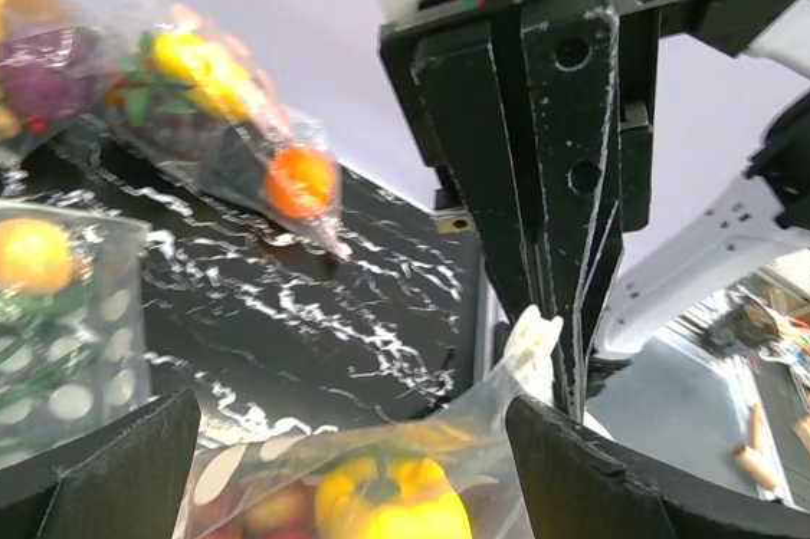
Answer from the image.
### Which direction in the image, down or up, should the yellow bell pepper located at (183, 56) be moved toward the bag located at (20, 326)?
down

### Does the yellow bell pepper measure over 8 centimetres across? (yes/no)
No

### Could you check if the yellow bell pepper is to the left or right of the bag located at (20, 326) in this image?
right

